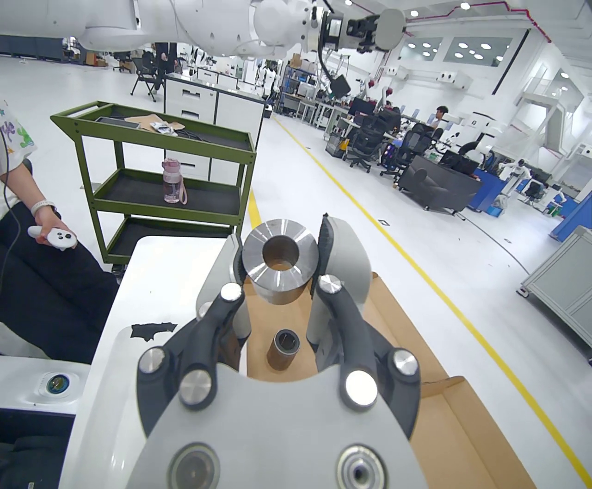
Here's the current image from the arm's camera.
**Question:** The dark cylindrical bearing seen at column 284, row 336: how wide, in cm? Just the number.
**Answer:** 4.7

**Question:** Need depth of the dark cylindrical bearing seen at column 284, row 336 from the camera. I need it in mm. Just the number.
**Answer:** 425

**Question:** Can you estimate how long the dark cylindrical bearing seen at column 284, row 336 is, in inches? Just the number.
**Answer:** 3.2

